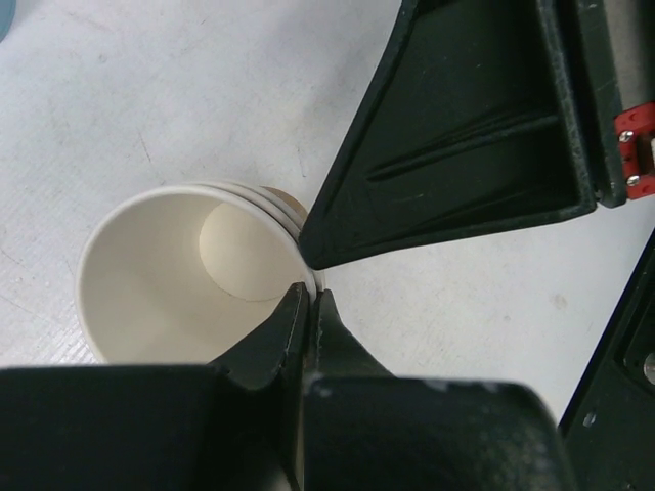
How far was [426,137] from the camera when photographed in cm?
10.8

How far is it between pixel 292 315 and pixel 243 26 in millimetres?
238

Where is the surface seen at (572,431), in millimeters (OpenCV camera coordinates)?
(205, 150, 329)

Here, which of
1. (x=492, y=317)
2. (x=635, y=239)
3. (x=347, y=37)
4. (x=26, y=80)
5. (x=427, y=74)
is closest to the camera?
(x=427, y=74)

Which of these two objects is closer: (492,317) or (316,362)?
(316,362)

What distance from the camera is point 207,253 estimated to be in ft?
0.686

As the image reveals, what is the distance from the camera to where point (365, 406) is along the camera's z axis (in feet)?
0.103

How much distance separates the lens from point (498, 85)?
0.321 ft

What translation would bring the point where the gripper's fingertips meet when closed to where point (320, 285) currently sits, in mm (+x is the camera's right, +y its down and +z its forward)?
(3, -4, -6)

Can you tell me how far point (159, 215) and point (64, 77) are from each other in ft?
0.486

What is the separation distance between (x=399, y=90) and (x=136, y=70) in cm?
21.1

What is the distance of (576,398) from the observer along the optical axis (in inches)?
13.33

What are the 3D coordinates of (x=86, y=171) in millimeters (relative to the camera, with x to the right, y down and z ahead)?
(-142, -47, 237)

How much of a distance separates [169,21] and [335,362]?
0.869ft

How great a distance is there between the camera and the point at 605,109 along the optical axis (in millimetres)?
81

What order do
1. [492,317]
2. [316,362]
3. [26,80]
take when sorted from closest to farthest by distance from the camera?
[316,362] < [26,80] < [492,317]

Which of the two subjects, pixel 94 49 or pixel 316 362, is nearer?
pixel 316 362

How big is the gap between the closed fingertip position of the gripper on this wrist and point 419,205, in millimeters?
56

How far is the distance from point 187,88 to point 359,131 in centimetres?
19.1

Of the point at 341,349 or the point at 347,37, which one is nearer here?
the point at 341,349

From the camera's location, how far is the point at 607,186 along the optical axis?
0.290ft

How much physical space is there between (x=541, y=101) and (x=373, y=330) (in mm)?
213

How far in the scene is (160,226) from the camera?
0.545 feet

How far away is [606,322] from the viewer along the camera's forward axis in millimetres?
352

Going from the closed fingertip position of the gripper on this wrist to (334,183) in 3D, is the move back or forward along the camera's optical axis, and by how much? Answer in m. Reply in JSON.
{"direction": "back", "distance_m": 0.031}

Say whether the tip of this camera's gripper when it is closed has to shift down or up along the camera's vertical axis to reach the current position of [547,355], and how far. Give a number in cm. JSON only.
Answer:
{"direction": "down", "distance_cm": 7.0}

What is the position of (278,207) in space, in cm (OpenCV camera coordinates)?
(-1.7, -1.6, 15.0)
